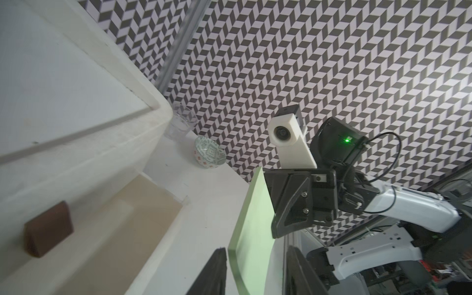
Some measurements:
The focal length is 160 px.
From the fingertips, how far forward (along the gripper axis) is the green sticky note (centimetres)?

roughly 1.7 cm

